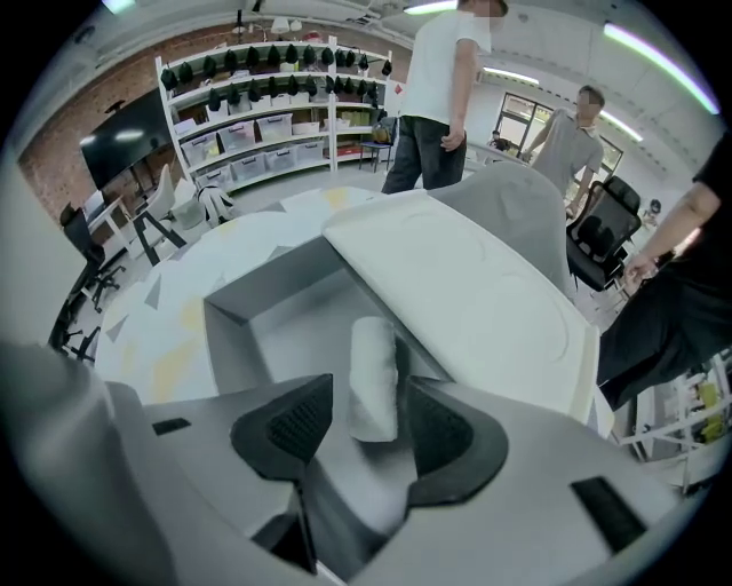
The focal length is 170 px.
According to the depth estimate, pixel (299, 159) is 80 in from the camera.
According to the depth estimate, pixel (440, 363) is 4 in from the camera.
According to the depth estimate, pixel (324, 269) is 8 in from the camera.
